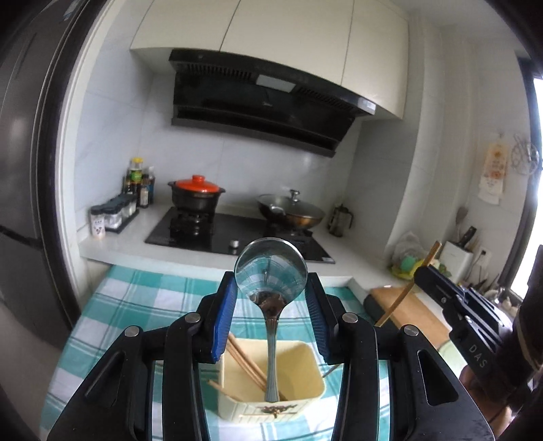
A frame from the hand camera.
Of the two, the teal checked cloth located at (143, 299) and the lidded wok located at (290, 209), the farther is the lidded wok.
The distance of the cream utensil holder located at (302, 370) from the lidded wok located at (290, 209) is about 63.3 cm.
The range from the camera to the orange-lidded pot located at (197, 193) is 76.8 cm.
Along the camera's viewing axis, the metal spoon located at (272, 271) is 11.5 cm out.
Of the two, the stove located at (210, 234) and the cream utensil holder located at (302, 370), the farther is the stove.
